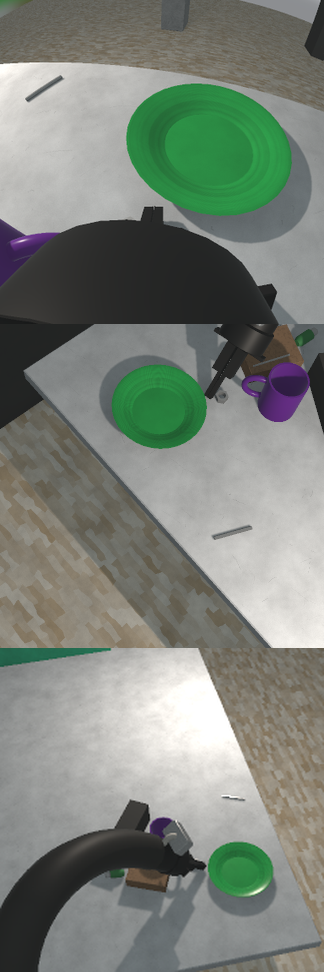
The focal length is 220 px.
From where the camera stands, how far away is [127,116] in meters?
0.229

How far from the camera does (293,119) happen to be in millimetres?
238

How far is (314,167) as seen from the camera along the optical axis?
195 millimetres

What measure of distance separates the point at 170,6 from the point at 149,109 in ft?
6.473

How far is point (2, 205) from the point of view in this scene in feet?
0.537

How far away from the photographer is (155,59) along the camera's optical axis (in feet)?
4.803

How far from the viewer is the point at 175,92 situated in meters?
0.226

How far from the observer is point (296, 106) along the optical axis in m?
0.254

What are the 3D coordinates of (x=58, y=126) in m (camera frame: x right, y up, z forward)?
(-0.116, 0.040, 0.221)

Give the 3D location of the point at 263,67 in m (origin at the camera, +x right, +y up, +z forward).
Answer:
(0.809, 0.754, 1.487)

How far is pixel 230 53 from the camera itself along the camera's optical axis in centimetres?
158.5

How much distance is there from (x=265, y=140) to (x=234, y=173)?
5.3 cm

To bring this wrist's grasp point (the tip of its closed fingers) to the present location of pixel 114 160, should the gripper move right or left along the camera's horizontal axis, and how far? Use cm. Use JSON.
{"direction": "left", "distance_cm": 3.8}

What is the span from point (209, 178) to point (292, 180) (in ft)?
0.290

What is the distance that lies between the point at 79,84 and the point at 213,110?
178 mm

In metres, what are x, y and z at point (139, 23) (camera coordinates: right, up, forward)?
(-0.253, 1.468, 1.960)

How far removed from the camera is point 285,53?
1.728m

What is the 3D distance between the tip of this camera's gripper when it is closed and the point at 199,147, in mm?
80

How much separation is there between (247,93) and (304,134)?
3.65 inches

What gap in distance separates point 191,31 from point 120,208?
2.145 meters
